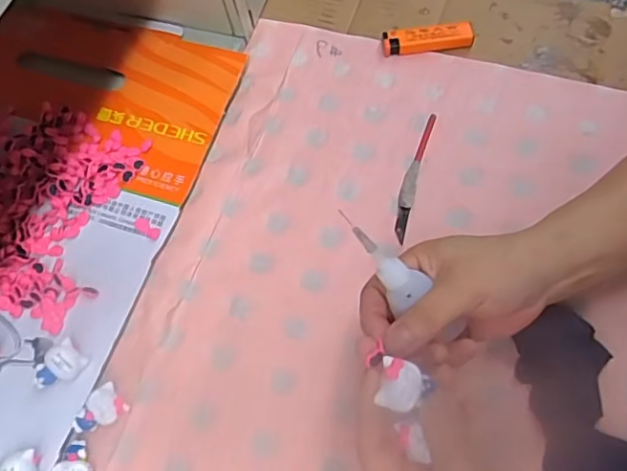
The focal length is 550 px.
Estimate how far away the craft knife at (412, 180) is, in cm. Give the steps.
Opposite edges: (431, 114), (398, 241)
Real span across the view ≈ 10.9 cm
Apparent span = √((431 - 398)² + (241 - 114)²) = 131 px
Depth = focal length · real span / apparent span = 550 · 10.9 / 131 = 45.8 cm
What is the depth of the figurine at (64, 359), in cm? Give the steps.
Opposite edges: (36, 386), (76, 349)
Real span across the view ≈ 3.9 cm
Apparent span = √((76 - 36)² + (386 - 349)²) = 54 px
Depth = focal length · real span / apparent span = 550 · 3.9 / 54 = 39.7 cm
